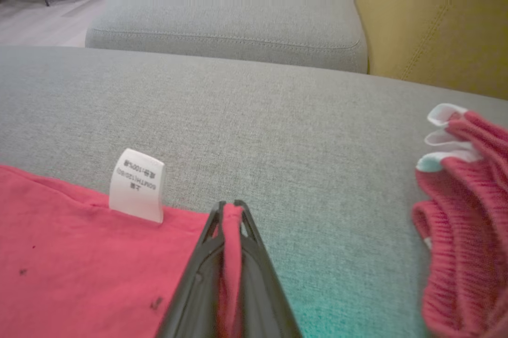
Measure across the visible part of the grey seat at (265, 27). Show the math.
Physical size ≈ 50.8 cm
Edge pixels: (103, 12), (364, 37)
Size in pixels = √((364 - 103)² + (37 - 12)²) = 262 px
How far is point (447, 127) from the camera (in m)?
0.120
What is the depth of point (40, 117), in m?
0.187
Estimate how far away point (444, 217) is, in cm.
10.9
